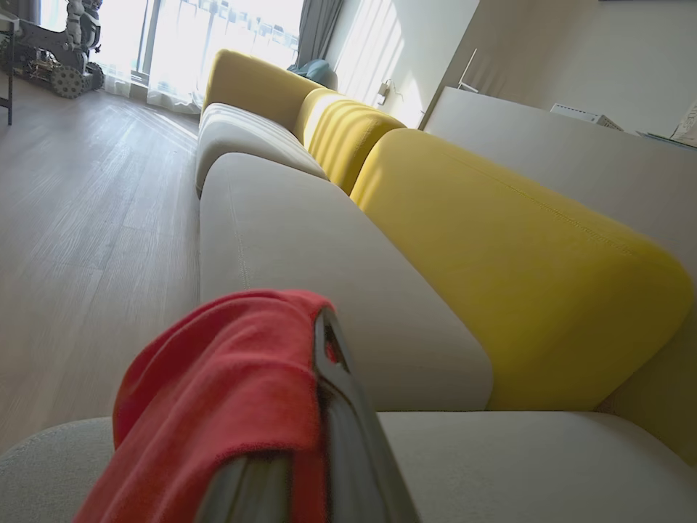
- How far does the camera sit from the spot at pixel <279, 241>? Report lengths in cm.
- Approx. 82.2 cm.
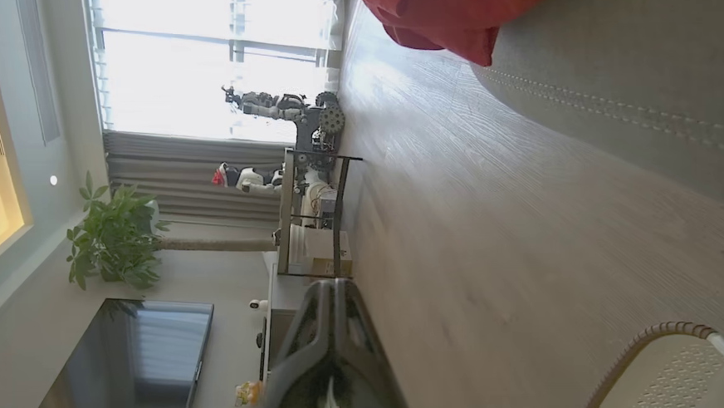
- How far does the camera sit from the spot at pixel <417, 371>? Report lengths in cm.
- Approx. 143.1 cm.
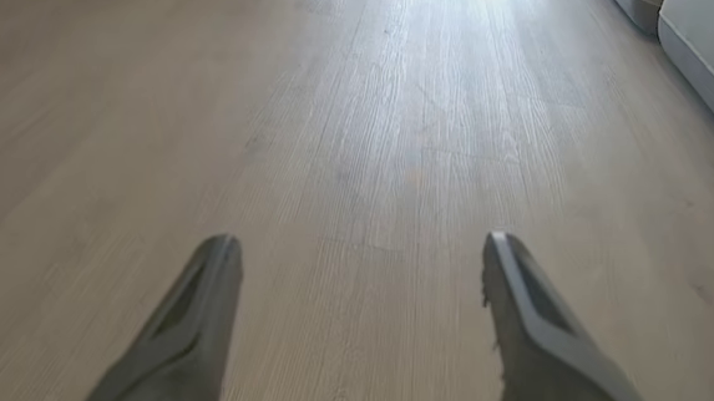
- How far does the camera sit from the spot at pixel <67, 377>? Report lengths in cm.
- Approx. 65.5 cm.
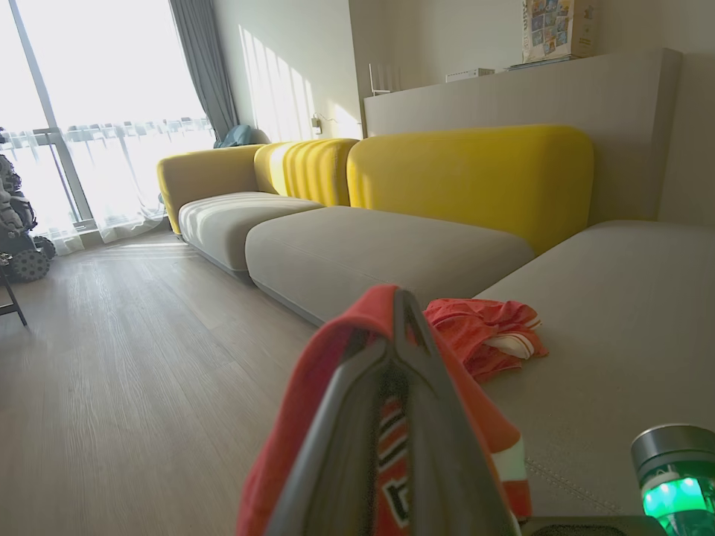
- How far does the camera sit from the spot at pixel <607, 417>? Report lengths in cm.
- Approx. 41.7 cm.
